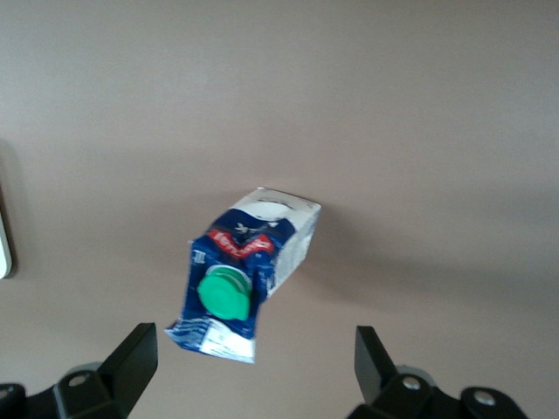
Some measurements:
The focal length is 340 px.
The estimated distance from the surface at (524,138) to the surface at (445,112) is 73 millimeters.
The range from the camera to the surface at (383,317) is 382 millimeters.
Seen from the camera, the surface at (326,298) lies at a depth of 395 millimeters.
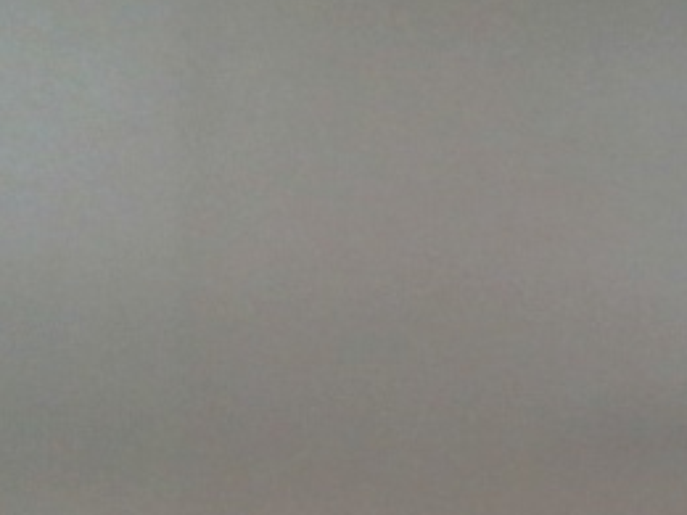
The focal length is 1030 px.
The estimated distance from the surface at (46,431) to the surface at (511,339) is 261 millimeters.
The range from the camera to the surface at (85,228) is 563 millimeters.
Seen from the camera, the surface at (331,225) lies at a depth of 556 millimeters.
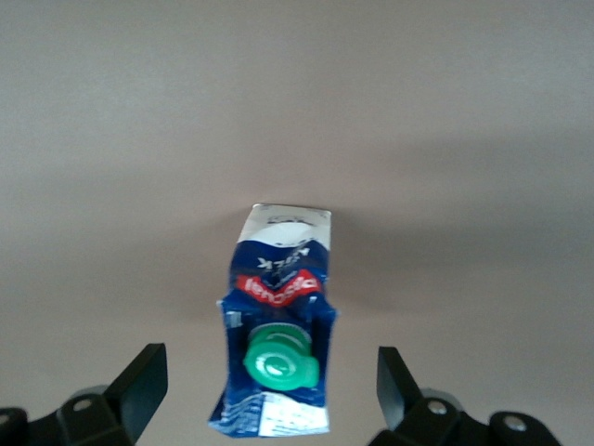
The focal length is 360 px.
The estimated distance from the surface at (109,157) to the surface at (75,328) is 202 millimeters.
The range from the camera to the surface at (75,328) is 398 millimeters.
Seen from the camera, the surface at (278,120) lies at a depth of 316 millimeters.
